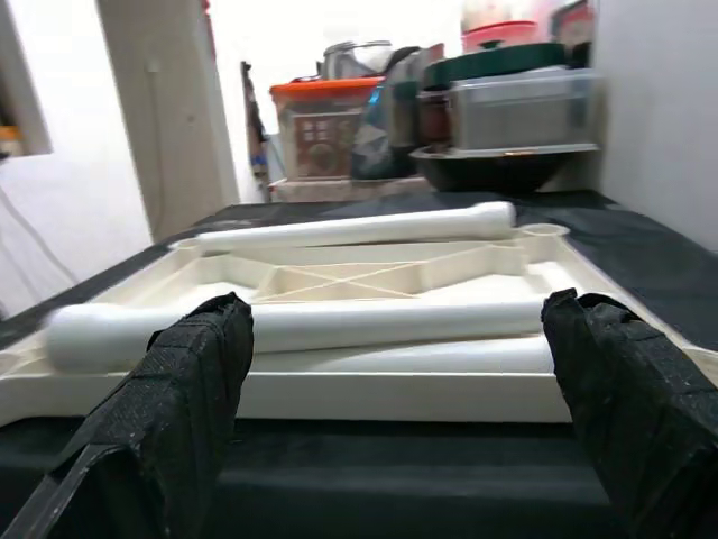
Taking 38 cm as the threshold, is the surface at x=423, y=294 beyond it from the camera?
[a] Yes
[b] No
[a]

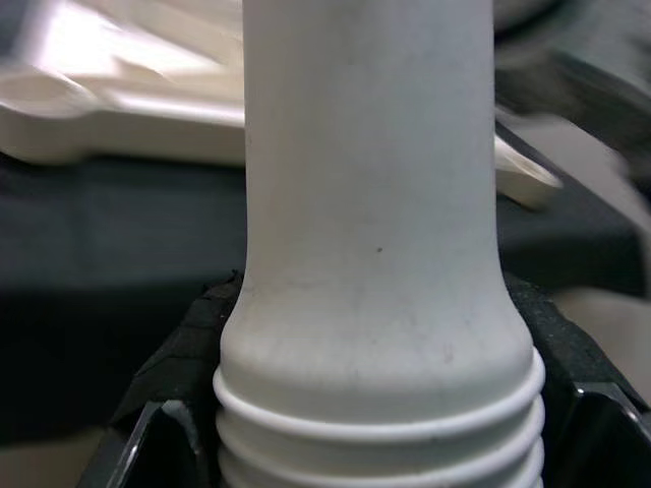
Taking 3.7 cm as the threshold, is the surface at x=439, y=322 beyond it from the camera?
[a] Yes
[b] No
[a]

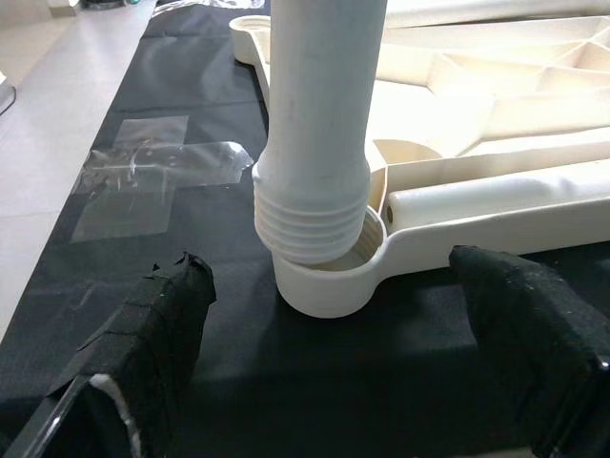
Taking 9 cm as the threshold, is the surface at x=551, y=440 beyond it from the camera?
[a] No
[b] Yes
[a]

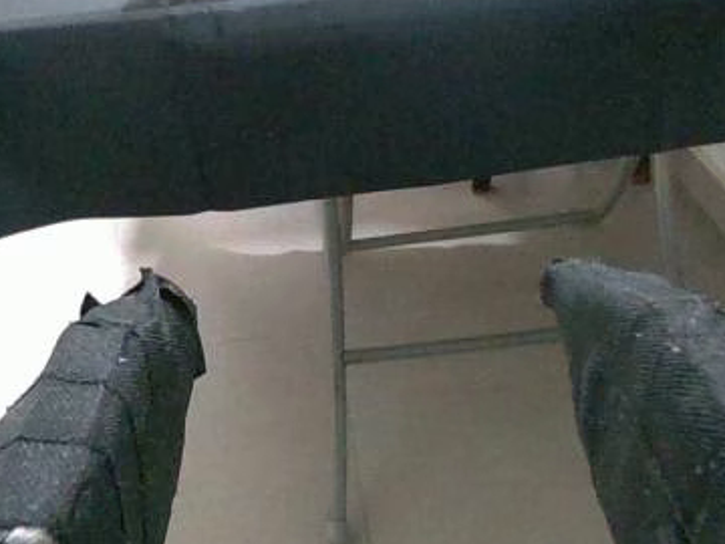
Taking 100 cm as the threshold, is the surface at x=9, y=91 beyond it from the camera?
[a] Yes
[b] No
[b]

